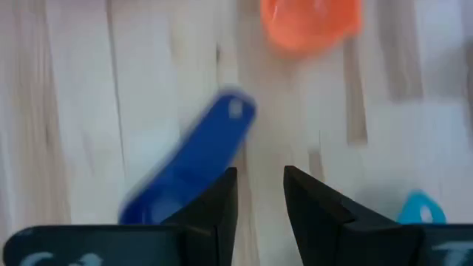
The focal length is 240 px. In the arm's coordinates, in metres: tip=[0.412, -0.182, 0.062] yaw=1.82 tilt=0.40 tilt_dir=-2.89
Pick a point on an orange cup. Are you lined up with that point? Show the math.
Orange cup: pixel (307, 24)
Where the gripper would land: (253, 166)
Gap right in the picture ≈ 0.033 m
Gap up in the picture ≈ 0.091 m
Picture right, in the arm's axes = (cos(yaw), sin(yaw)) = (cos(1.82), sin(1.82)) = (-0.247, 0.969)
Picture up, in the arm's axes = (-sin(yaw), cos(yaw)) = (-0.969, -0.247)
Move = gap right * picture right + gap up * picture up = 0.033 * (-0.247, 0.969) + 0.091 * (-0.969, -0.247) = (-0.096, 0.009) m
Goal = tip + move = (0.412, -0.182) + (-0.096, 0.009) = (0.316, -0.173) m
Length of the move = sqrt((-0.096)^2 + 0.009^2) = 0.096 m
Lined up (within 0.02 m)? 0.096 >= 0.02, so no
